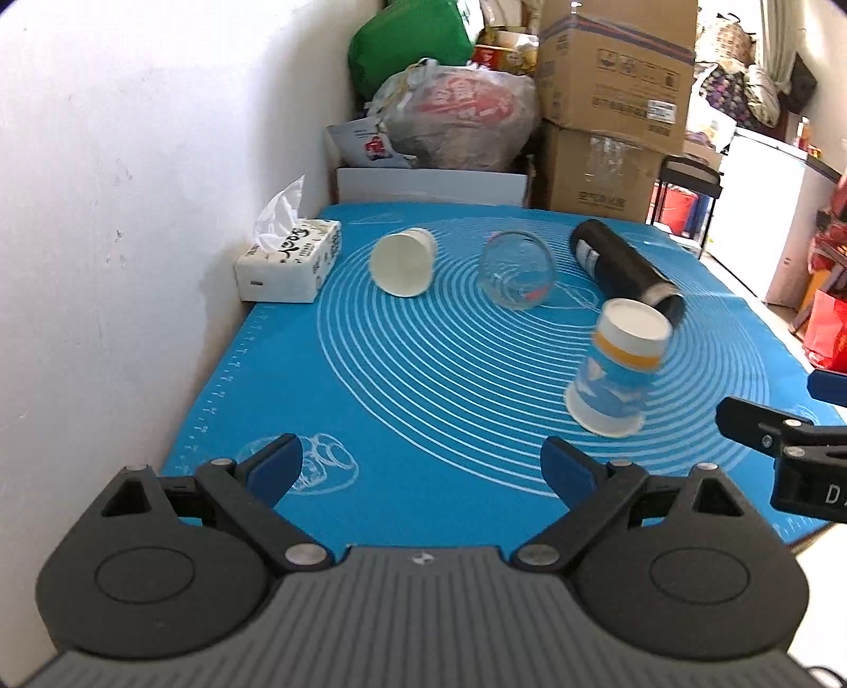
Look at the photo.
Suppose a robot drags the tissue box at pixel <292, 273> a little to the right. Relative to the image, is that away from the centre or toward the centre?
Toward the centre
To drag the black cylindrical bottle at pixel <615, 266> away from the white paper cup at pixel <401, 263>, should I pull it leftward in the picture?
No
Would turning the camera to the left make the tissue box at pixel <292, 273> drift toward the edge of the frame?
No
